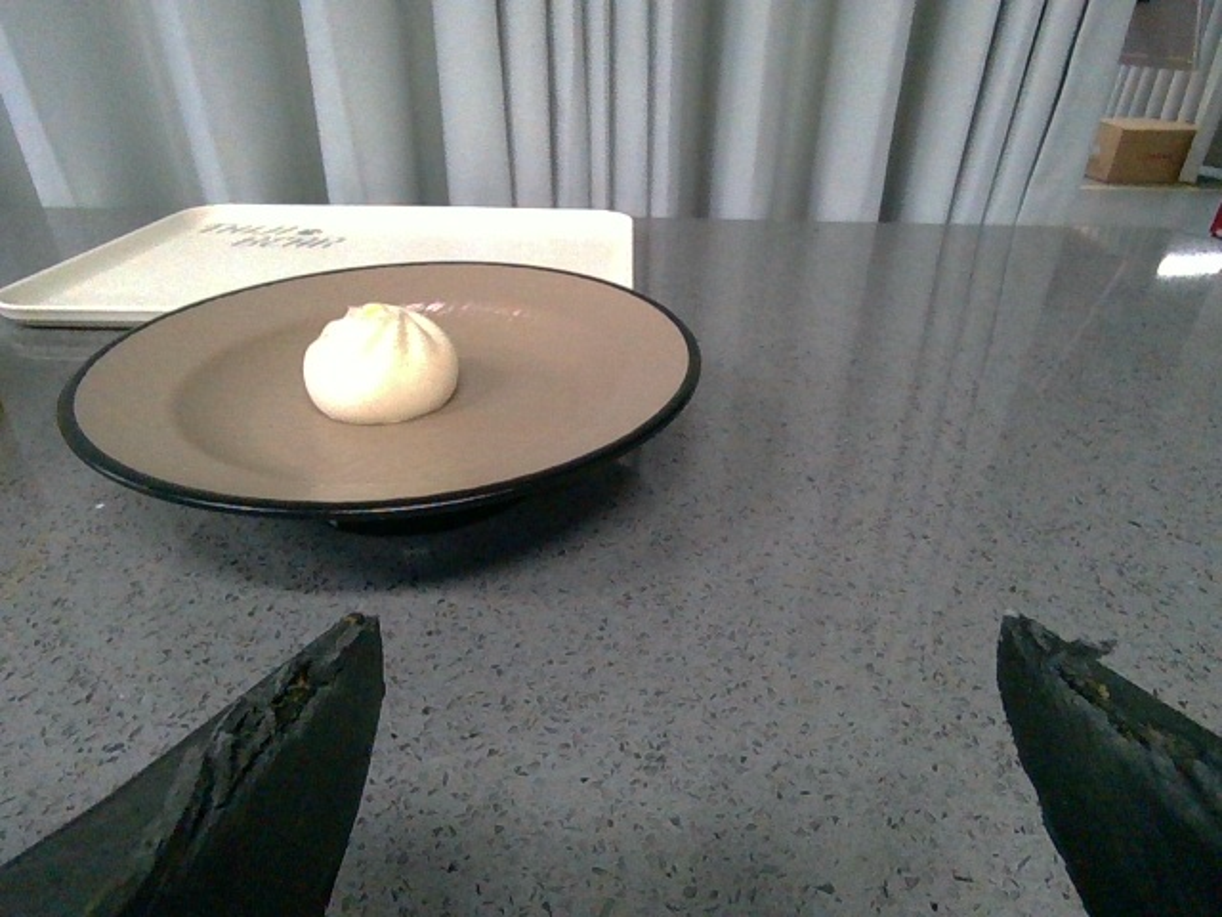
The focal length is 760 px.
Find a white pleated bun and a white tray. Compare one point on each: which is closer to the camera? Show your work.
White pleated bun: at (380, 365), depth: about 27.3 cm
White tray: at (249, 245), depth: about 58.8 cm
Depths: 27.3 < 58.8
Answer: white pleated bun
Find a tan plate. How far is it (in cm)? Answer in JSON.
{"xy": [554, 365], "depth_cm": 32.9}
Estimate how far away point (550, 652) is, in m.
0.217
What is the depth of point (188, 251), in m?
0.575
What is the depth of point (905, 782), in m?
0.182
